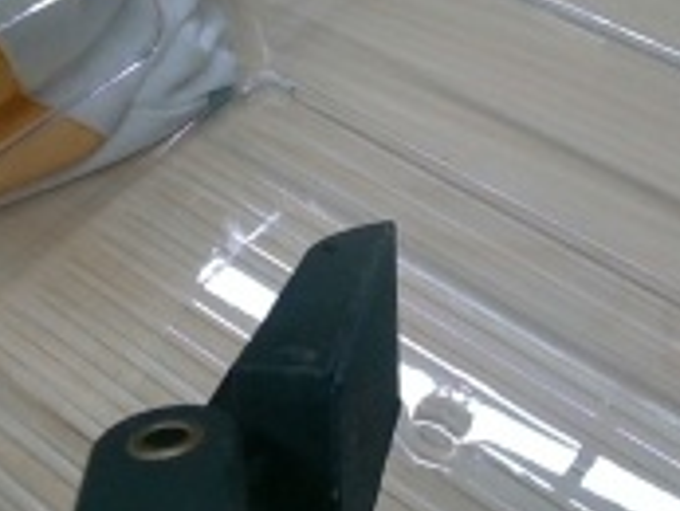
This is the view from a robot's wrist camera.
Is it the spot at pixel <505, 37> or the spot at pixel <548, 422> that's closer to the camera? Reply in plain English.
The closer one is the spot at pixel <548, 422>.
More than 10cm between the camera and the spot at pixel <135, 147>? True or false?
true
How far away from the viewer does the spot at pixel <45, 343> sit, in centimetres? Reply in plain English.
The depth is 24.6cm.
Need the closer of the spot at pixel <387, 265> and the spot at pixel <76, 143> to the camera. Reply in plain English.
The spot at pixel <387, 265>, by the look of it.
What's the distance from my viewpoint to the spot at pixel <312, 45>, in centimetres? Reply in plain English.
31.3cm or so.
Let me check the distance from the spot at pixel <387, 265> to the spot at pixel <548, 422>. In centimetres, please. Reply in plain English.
It's about 13.3cm.
